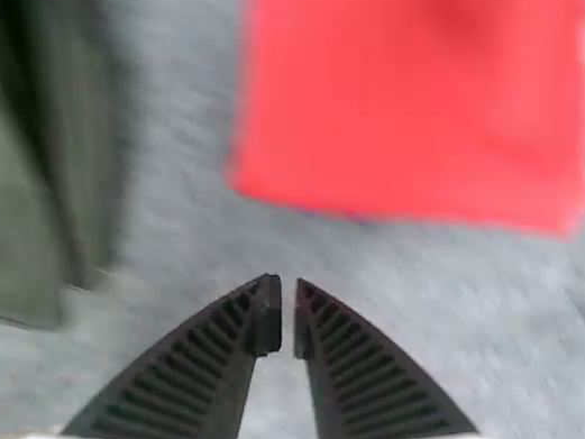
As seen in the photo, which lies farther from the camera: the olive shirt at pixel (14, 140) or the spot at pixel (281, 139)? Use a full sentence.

In terms of distance to the camera, between the olive shirt at pixel (14, 140) and the spot at pixel (281, 139) the larger belongs to the olive shirt at pixel (14, 140).

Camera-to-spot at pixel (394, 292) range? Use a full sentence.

The spot at pixel (394, 292) appears at a camera distance of 27.3 cm.

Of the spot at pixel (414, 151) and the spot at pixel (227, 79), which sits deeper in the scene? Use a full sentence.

Between the spot at pixel (414, 151) and the spot at pixel (227, 79), the more distant from the lens is the spot at pixel (227, 79).

